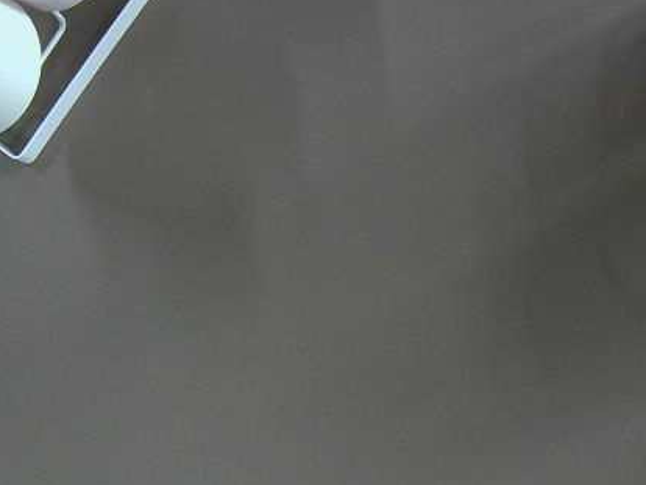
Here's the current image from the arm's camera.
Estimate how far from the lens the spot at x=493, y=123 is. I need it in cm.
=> 42.0 cm.
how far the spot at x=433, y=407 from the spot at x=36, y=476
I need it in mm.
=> 239 mm.
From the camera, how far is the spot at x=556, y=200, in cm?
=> 41.0 cm.
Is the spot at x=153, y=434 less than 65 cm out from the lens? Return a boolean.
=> True
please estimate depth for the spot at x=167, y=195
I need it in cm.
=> 43.9 cm.
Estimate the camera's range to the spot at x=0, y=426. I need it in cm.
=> 43.6 cm.
